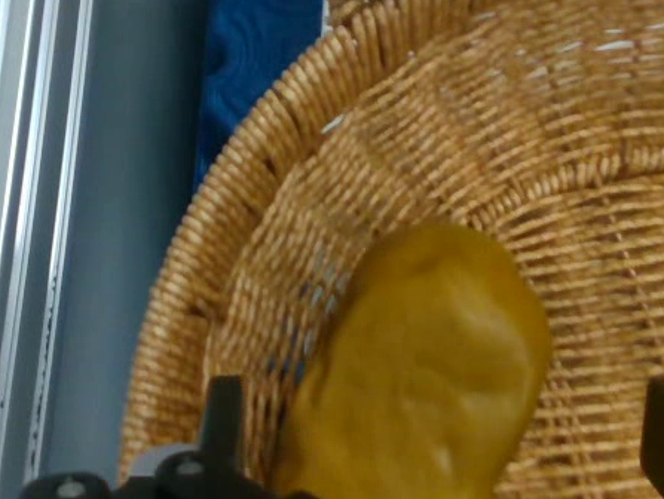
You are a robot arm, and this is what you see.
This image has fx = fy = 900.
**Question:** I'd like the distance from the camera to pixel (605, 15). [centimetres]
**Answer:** 23.9cm

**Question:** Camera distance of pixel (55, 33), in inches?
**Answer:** 16.7in

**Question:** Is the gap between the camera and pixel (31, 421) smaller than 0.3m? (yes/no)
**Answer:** no

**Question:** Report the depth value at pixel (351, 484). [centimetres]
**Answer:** 21.8cm

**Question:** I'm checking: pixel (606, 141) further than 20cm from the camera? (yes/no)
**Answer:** yes

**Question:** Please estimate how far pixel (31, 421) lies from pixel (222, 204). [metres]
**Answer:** 0.236m

